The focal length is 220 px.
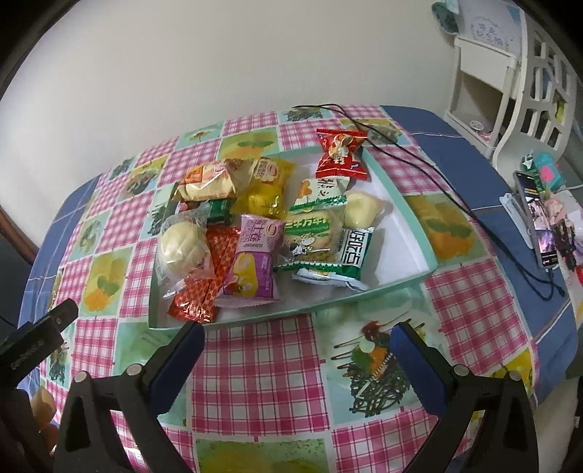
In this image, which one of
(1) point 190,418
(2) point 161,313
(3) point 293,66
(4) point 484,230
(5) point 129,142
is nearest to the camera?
(1) point 190,418

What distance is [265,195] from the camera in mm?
238

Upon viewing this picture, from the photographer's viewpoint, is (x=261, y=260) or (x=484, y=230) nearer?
(x=261, y=260)

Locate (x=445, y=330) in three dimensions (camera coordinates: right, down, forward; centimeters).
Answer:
(14.6, 7.2, 17.3)

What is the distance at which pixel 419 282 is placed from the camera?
0.201 m

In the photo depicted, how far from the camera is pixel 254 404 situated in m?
0.158

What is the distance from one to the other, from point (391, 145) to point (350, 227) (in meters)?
0.233

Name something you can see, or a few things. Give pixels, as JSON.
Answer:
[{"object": "black cable", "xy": [472, 214]}]

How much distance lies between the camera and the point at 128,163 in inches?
17.05

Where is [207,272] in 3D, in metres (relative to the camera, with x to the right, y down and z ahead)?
(-0.086, 0.016, 0.207)

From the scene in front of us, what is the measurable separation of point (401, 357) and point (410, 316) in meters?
0.120

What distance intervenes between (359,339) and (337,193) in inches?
6.50

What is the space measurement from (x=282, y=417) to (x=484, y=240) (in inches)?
12.34

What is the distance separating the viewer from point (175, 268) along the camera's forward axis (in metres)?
0.200

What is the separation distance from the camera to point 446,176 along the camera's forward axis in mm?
291

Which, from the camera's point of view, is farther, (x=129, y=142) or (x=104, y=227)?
(x=129, y=142)

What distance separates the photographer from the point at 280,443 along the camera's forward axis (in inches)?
5.30

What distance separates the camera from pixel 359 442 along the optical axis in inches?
5.03
